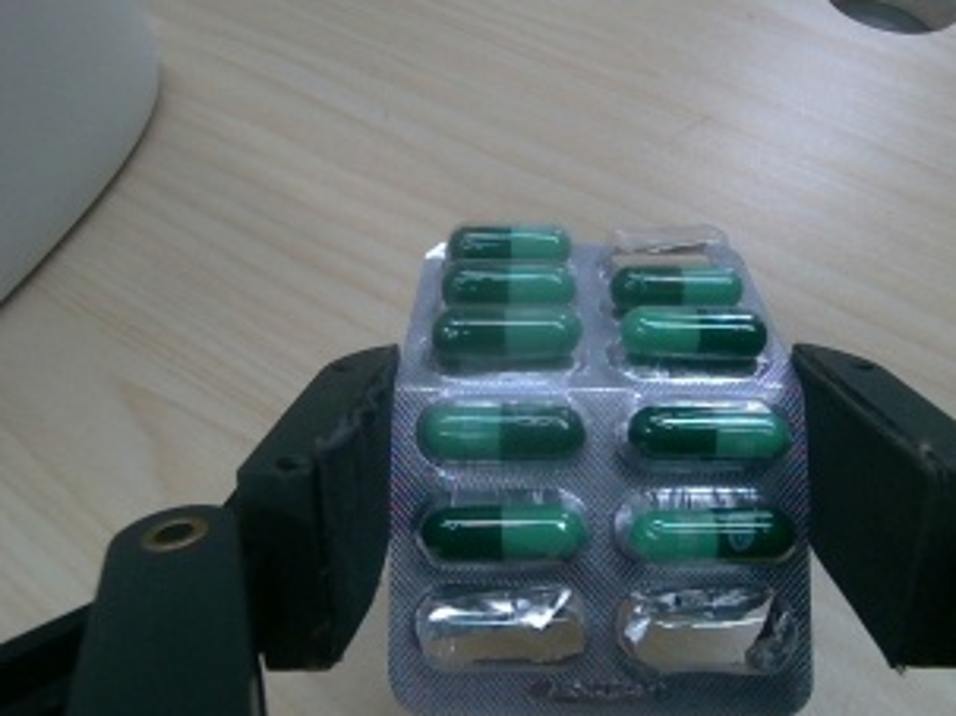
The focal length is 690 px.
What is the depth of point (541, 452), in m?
0.085
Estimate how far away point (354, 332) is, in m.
0.172
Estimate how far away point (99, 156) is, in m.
0.186
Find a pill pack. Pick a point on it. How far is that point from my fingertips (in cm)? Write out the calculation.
Where the fingertips would meet: pixel (586, 383), depth: about 11.2 cm
Pill pack: pixel (601, 493), depth: about 8.5 cm
Ahead = object depth - fingertip depth = 8.5 - 11.2 = -2.7 cm
Right of the fingertips: about 0.0 cm
Down from the fingertips: about 1.2 cm
Straight-line distance = sqrt(ahead^2 + right^2 + down^2) = sqrt((-2.7)^2 + 0.0^2 + 1.2^2) = 3.0 cm
